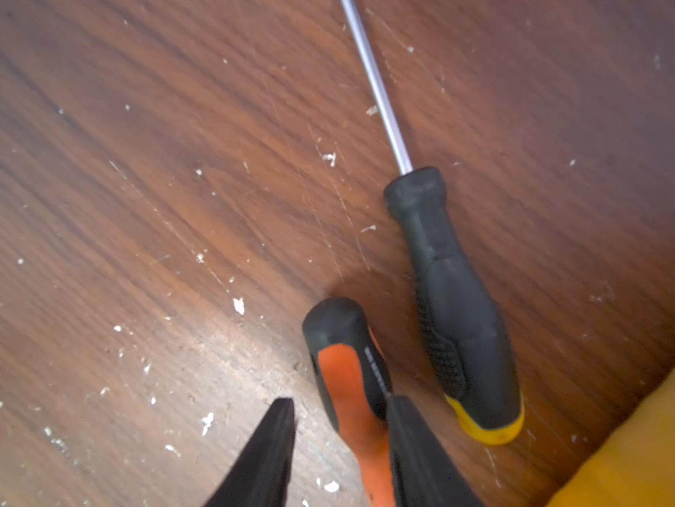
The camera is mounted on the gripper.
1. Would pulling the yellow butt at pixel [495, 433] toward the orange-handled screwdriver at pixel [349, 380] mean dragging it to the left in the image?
yes
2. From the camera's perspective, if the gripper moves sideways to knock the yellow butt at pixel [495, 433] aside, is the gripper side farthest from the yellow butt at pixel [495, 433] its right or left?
left
